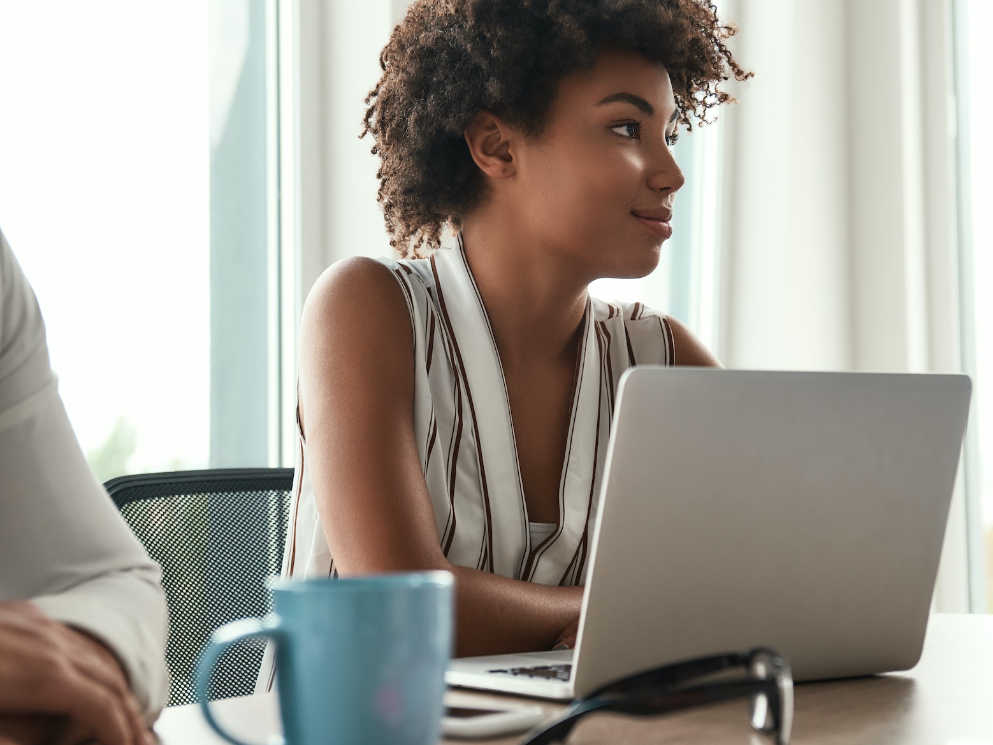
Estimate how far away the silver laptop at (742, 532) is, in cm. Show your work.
Opposite edges: (593, 532), (943, 532)
True size ≈ 26.6 cm
Size in the image = 943 − 593 = 350 px
Focal length ≈ 1170 px
Distance = focal length × true size / size in the image = 1170 × 26.6 / 350 = 88.9 cm
